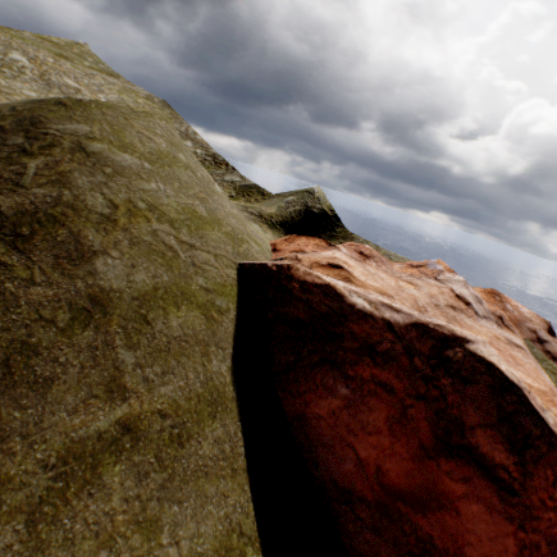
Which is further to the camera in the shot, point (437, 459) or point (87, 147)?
point (87, 147)

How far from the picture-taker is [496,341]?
22.1 metres

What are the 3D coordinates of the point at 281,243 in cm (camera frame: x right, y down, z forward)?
(21, -199, 2257)

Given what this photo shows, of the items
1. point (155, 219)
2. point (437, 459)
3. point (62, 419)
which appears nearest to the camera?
point (62, 419)

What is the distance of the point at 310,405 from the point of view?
1485 centimetres

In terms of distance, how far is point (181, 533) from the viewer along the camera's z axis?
11114 millimetres

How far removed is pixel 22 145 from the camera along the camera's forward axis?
15130mm

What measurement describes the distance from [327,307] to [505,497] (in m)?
7.97

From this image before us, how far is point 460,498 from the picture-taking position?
12980mm

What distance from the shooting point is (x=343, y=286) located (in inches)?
642

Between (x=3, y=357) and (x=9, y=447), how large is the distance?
2.17 meters

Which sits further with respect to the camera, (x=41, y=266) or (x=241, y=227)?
(x=241, y=227)

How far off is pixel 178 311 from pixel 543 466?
1228 centimetres

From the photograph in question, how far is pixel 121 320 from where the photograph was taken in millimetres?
12842

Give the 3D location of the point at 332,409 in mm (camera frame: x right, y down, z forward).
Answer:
(1917, 4460, 14563)

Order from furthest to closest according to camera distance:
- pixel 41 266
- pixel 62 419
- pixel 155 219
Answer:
pixel 155 219
pixel 41 266
pixel 62 419

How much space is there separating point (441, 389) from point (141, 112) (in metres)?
17.9

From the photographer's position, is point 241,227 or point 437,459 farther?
point 241,227

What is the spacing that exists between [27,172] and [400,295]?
16596mm

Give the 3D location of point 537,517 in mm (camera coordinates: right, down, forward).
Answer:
(7499, 6848, 12079)

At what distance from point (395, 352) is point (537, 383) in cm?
816

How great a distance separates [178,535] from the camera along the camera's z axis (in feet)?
36.2

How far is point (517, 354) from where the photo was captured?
72.2 feet
